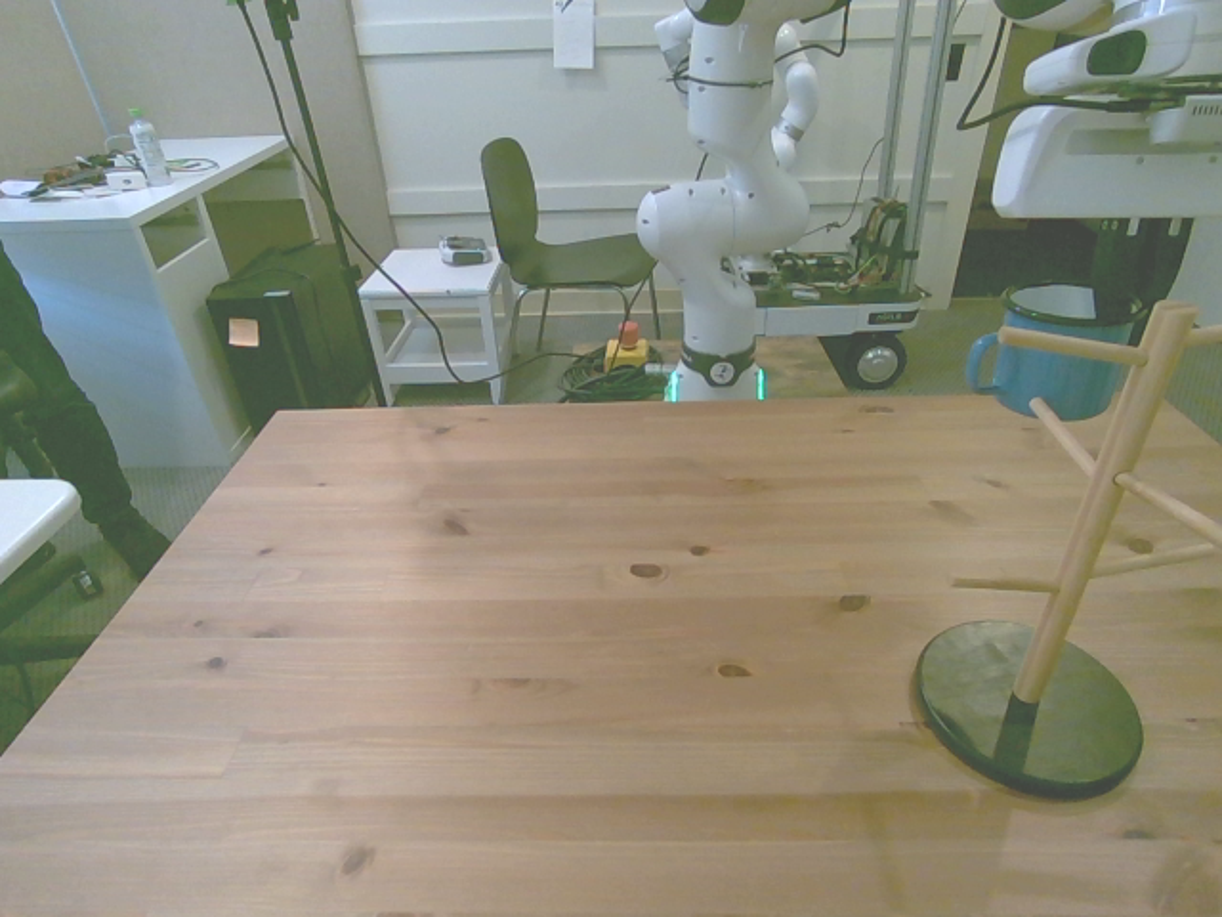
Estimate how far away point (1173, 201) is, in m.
0.483
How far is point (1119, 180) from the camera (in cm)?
48.1
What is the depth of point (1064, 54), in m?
0.457
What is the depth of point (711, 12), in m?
0.803
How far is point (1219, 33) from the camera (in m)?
0.430
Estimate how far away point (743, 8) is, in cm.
80.5
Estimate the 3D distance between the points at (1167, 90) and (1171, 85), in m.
0.004
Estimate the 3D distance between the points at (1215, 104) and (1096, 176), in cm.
6.9
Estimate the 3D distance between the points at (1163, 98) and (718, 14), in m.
0.488
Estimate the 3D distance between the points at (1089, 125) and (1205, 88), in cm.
6.2
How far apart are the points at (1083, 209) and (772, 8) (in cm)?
48.5
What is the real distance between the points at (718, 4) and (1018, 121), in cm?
42.9
